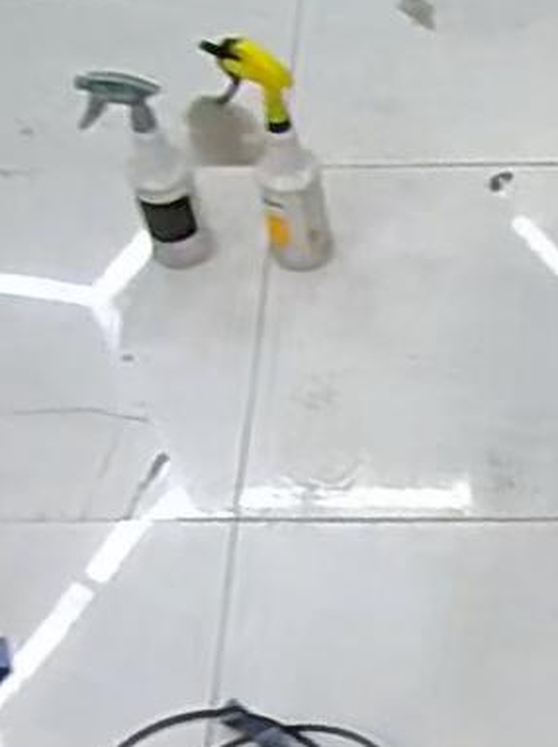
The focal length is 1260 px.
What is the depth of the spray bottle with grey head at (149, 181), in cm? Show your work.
Edge pixels: (102, 70), (186, 268)
True size: about 28.5 cm
Apparent size = sqrt((186 - 102)^2 + (268 - 70)^2) = 215 px
Distance from the camera = focal length * true size / apparent size = 1260 * 28.5 / 215 = 167.0 cm
